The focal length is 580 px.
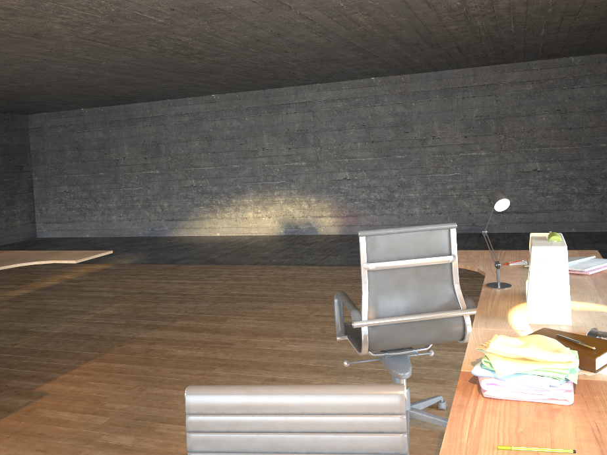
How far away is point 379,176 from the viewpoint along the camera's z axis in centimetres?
964

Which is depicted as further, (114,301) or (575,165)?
(575,165)

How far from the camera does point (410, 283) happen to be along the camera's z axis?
258cm

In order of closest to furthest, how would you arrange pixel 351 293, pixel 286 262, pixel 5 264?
pixel 5 264 → pixel 351 293 → pixel 286 262

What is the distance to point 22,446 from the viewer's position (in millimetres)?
3017

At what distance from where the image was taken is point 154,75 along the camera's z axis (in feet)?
25.0

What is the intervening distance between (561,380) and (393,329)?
1.16 metres

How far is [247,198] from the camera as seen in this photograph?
10.5 meters

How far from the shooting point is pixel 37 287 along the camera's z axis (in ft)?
22.5

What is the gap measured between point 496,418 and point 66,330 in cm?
440

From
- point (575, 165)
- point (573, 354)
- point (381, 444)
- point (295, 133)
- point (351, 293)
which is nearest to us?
point (381, 444)

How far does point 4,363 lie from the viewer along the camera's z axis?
4266mm

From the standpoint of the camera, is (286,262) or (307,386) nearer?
(307,386)

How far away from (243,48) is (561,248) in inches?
190

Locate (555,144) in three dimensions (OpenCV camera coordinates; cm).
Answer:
(378, -125, 863)

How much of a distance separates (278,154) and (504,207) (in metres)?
7.96

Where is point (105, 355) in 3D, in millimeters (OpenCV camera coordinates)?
(-1418, 910, 4290)

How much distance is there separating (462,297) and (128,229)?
987 centimetres

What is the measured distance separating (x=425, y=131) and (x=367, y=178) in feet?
4.04

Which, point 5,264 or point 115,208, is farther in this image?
point 115,208

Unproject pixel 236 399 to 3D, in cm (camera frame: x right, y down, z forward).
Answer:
(-15, 37, 131)

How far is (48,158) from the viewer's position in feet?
39.4

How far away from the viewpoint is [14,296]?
6445mm
